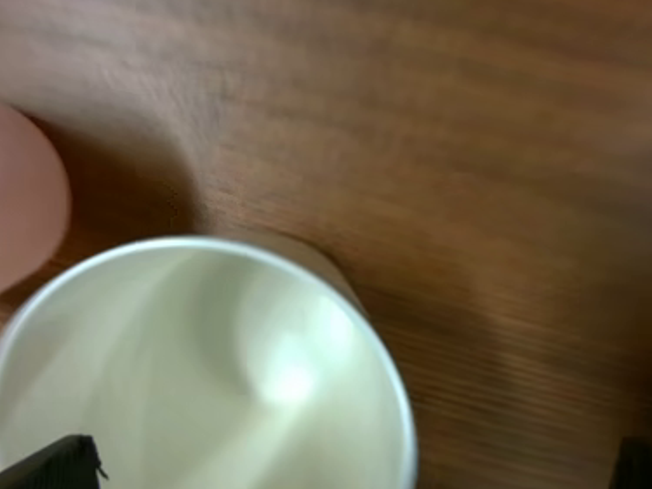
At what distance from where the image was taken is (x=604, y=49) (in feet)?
0.545

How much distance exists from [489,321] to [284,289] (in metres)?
0.067

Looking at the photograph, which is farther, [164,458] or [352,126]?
[352,126]

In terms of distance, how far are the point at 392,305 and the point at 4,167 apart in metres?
0.114

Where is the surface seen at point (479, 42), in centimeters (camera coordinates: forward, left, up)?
(16.9, -4.6, 6.0)

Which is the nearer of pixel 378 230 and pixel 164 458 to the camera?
pixel 164 458

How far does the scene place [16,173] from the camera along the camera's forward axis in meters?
0.148

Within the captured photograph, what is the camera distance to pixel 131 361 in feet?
0.489

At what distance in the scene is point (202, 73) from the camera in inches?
6.92

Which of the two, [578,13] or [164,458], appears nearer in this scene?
[164,458]

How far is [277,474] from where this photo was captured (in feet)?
0.484

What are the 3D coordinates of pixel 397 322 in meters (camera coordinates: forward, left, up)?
(0.182, -0.023, -0.025)

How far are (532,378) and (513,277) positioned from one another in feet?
0.115

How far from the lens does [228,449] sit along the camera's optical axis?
15.9 cm

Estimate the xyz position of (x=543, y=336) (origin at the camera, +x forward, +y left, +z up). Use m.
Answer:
(0.179, -0.071, -0.030)

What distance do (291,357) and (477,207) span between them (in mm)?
77

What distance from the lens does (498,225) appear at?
175 mm

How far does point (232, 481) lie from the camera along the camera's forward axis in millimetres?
146

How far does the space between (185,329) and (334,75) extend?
9.3cm

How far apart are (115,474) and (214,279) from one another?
0.228 feet

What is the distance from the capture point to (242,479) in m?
0.147
